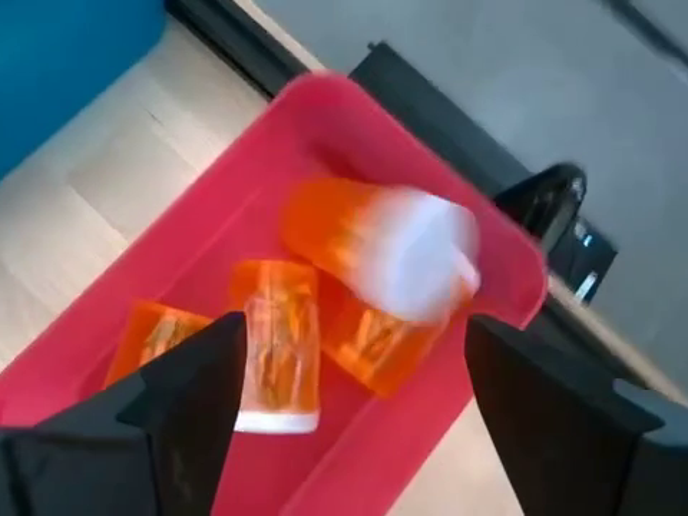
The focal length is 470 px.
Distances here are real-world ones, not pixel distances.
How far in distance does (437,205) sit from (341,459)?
0.129 meters

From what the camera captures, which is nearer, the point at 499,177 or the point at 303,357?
the point at 303,357

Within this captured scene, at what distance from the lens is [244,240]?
230 mm

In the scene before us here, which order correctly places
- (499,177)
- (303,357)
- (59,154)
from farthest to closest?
(499,177), (59,154), (303,357)

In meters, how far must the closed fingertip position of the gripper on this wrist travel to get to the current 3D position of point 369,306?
0.085

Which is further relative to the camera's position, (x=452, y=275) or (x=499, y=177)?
(x=499, y=177)

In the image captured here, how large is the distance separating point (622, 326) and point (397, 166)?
30.18 inches

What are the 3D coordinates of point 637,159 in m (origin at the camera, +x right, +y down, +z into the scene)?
(0.554, -0.186, 0.901)

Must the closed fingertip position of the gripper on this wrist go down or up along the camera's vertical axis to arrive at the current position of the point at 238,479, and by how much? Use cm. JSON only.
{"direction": "down", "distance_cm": 8.5}

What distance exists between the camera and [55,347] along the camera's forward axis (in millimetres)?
155

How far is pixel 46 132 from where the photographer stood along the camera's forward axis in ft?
0.693

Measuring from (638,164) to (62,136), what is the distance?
0.979 m

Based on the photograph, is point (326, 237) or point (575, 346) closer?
point (326, 237)

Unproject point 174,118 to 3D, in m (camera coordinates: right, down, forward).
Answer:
(-0.089, -0.073, 0.235)

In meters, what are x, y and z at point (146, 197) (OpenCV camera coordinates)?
(-0.099, -0.031, 0.225)

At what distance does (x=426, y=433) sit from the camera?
18.5 cm

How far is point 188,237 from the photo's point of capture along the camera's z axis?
0.192 metres

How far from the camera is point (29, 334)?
0.202m

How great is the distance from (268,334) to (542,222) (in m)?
0.155

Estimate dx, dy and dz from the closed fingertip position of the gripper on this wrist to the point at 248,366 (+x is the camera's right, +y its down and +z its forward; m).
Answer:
(-0.040, 0.024, 0.067)

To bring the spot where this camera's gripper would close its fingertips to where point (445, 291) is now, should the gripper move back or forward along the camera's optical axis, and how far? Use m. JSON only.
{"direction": "forward", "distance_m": 0.074}

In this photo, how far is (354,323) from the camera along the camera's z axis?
19.7 cm

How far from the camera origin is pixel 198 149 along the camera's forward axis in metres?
0.235

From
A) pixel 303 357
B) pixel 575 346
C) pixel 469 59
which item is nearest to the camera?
pixel 303 357

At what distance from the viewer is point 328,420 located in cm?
22.5

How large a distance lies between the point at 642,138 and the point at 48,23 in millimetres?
1025
